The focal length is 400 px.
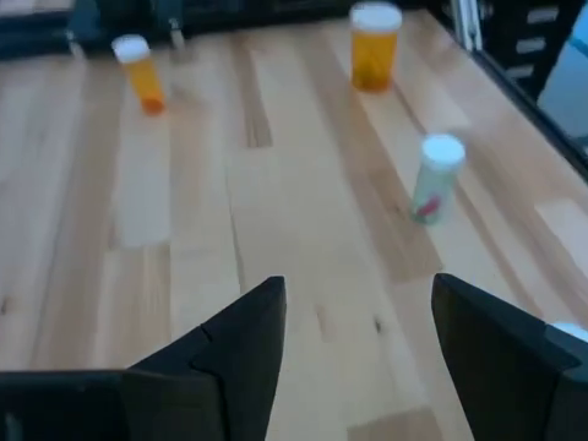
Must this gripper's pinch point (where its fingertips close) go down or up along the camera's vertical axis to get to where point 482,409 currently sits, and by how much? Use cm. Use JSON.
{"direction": "down", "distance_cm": 1.8}

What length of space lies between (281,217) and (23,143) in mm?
247

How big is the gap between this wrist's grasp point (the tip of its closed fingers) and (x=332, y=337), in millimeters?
131

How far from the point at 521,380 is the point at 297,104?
345 mm

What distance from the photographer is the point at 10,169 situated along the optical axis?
0.342m

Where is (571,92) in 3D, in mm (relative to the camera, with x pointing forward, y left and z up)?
(1729, -1278, 591)

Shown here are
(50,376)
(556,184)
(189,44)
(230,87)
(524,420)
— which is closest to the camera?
(50,376)

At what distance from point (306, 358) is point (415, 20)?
0.436 metres

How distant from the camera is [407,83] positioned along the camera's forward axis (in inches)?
15.45

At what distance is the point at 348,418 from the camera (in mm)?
202

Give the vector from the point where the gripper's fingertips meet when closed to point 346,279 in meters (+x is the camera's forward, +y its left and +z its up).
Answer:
(0.146, -0.016, -0.018)

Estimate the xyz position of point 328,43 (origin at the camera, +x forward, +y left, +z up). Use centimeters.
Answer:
(44.9, -4.0, 20.1)

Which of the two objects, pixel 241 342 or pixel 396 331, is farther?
pixel 396 331

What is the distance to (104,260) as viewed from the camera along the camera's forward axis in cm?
27.7

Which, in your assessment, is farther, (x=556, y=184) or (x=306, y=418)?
(x=556, y=184)

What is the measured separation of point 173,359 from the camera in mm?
63

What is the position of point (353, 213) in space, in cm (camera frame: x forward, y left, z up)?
(28.9, -4.4, 0.5)

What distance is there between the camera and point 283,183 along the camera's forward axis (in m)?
0.313

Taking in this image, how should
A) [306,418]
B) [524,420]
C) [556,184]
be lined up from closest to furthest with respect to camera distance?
[524,420], [306,418], [556,184]

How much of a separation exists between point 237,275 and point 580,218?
248 millimetres

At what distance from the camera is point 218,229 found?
0.944 ft

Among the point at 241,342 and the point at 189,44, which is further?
the point at 189,44

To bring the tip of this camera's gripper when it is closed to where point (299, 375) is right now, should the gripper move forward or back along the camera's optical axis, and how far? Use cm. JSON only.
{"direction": "forward", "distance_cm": 11.0}

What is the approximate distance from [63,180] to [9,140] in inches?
3.33

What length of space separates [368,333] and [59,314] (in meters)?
0.190

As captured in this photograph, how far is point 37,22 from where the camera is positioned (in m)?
0.472

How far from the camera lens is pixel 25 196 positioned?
321 mm
